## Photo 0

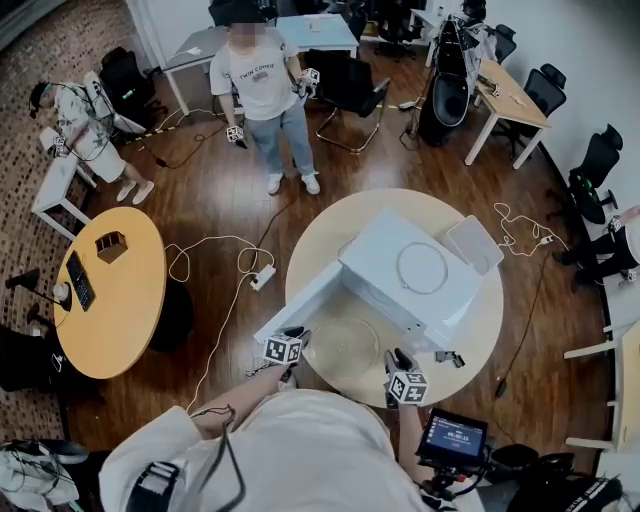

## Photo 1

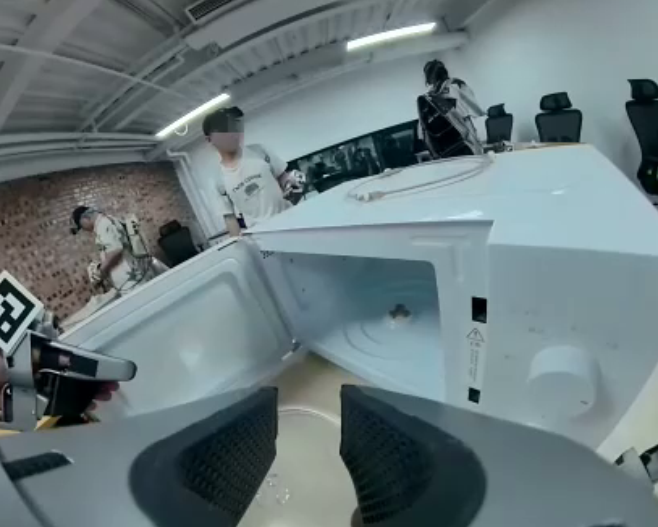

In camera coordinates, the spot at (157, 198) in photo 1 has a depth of 3.63 m.
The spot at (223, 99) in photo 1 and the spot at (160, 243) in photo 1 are 2.32 m apart.
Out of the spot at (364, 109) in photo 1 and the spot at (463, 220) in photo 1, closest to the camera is the spot at (463, 220) in photo 1.
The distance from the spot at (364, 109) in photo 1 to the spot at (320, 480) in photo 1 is 4.49 m.
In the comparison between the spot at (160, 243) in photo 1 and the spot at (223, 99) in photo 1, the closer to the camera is the spot at (223, 99) in photo 1.
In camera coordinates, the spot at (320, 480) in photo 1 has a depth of 0.23 m.
